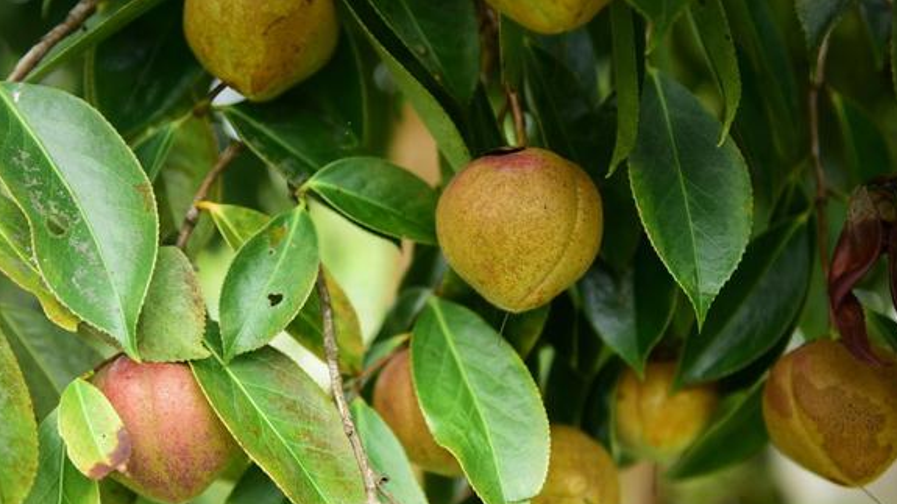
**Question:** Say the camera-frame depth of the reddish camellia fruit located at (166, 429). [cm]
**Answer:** 58.2cm

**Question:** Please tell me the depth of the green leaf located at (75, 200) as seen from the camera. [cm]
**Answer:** 56.5cm

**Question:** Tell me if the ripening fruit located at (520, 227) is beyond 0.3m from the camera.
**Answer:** Yes

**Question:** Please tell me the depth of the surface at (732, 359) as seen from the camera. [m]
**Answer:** 0.677m

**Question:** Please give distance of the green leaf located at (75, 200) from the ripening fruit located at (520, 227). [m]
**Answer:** 0.132m

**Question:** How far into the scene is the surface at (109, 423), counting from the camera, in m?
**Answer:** 0.569m

